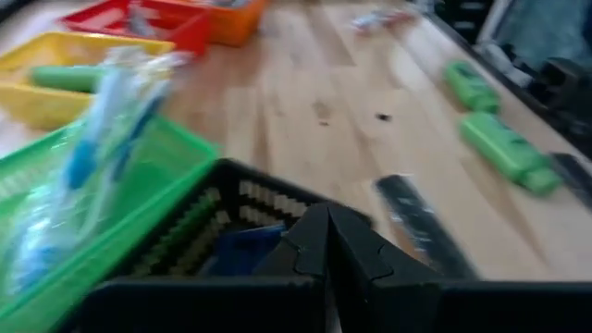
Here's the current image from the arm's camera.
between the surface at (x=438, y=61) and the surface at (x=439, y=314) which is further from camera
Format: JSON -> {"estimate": "surface at (x=438, y=61)"}
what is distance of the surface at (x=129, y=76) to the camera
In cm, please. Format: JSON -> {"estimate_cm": 22.5}
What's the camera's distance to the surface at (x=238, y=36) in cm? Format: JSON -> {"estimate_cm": 45.3}
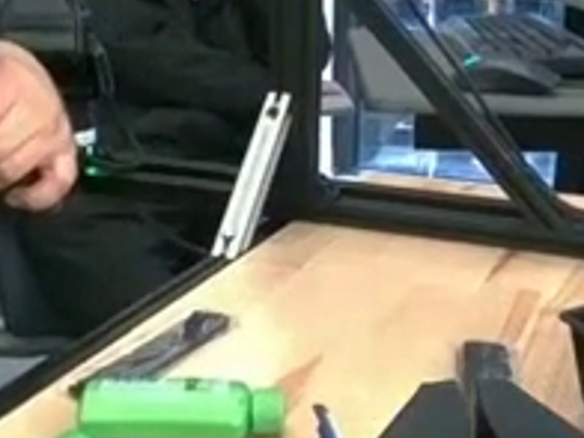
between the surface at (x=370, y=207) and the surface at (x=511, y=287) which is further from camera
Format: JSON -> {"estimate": "surface at (x=370, y=207)"}
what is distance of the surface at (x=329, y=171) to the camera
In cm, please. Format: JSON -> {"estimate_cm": 85.8}
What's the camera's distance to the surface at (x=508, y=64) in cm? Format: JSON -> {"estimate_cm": 114.0}
